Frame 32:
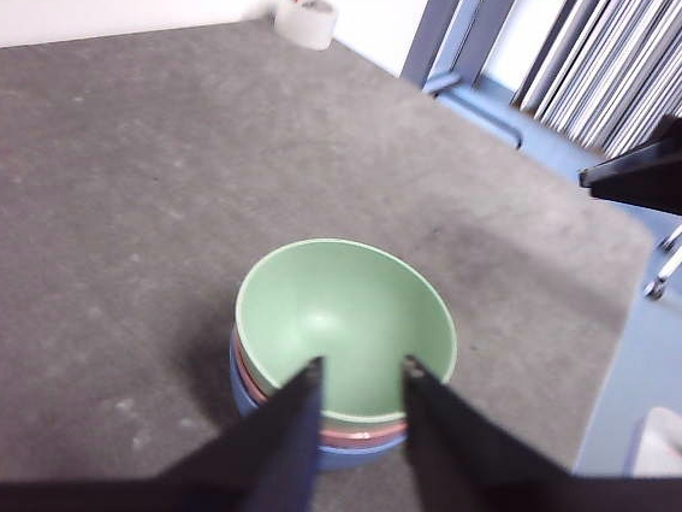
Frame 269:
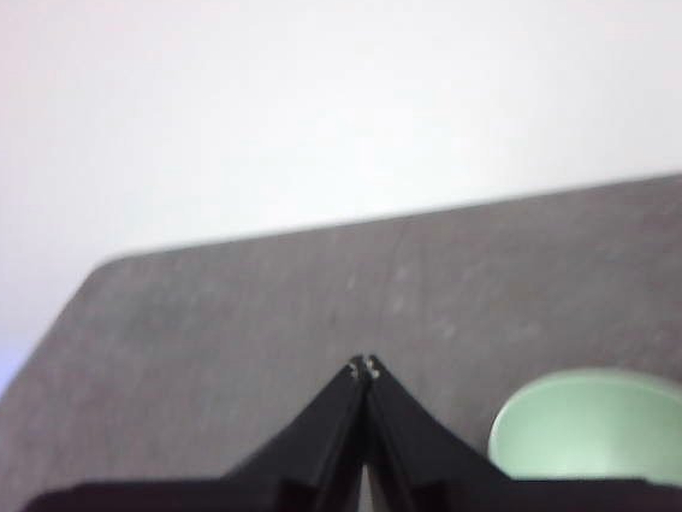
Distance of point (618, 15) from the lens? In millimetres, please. 744 mm
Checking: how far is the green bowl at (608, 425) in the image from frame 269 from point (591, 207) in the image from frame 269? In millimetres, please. 474 mm
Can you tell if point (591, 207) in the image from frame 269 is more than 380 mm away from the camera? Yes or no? yes
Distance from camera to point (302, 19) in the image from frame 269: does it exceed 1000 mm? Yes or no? no
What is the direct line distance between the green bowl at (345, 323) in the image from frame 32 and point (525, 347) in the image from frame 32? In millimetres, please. 241 mm
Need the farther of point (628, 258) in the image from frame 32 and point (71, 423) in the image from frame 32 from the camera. point (628, 258) in the image from frame 32
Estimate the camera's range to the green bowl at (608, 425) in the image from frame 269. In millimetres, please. 377 mm
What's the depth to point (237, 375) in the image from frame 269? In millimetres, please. 542 mm
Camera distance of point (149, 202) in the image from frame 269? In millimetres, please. 804 mm
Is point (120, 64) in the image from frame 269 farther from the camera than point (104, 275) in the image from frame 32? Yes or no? yes
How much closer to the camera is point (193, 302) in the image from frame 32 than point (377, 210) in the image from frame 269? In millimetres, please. 354 mm
